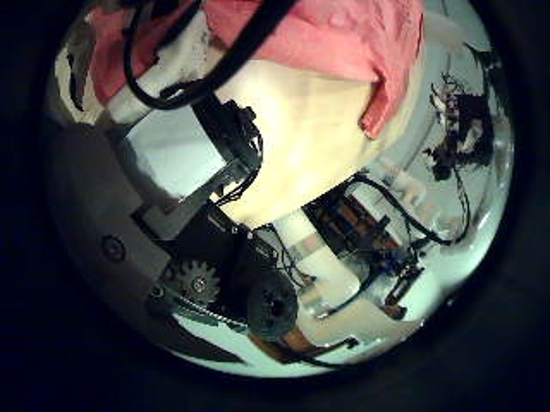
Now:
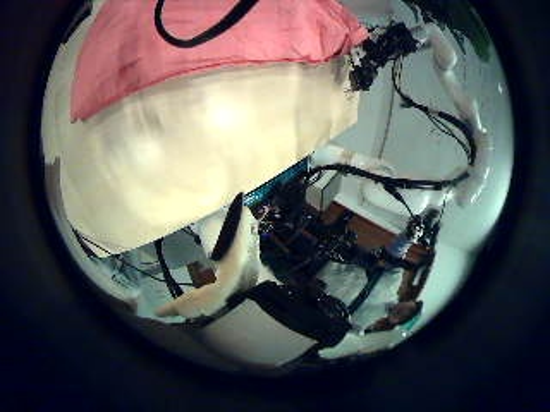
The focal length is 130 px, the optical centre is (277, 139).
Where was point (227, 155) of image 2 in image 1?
[332, 167]
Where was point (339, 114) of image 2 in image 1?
[396, 131]
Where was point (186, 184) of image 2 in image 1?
[294, 192]
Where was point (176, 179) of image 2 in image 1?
[290, 189]
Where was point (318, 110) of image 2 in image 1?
[388, 129]
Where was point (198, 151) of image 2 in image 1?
[318, 167]
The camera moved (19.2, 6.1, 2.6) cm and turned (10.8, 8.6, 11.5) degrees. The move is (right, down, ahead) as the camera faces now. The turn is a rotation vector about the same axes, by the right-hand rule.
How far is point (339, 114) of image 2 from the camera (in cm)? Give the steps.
In image 1: (396, 131)
Lens distortion: too large to triangulate
Depth ≈ 50.1 cm
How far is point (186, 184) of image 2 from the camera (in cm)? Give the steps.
In image 1: (294, 192)
Lens distortion: too large to triangulate
Depth ≈ 20.1 cm
